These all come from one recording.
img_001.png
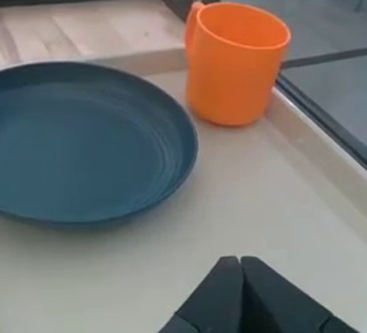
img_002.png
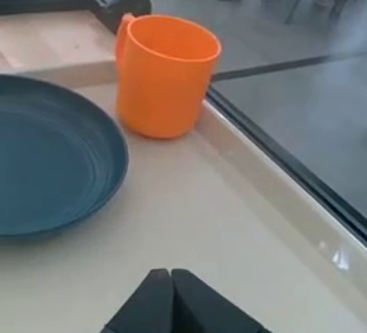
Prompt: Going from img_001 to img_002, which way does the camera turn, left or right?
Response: Right

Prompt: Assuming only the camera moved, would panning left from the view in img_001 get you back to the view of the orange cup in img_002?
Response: No

